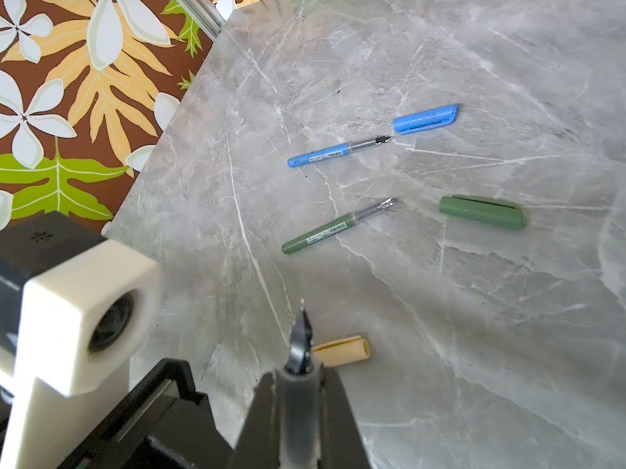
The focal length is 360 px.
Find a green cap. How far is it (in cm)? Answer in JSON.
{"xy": [480, 209], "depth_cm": 26.8}
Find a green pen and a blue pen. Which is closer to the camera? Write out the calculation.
Green pen: pixel (358, 216), depth ≈ 32.9 cm
Blue pen: pixel (351, 146), depth ≈ 37.2 cm
Comparison: 32.9 < 37.2
Closer: green pen
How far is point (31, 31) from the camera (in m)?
0.568
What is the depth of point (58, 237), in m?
0.107
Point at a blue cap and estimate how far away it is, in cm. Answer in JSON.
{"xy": [437, 117], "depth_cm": 32.8}
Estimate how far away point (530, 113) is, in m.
0.290
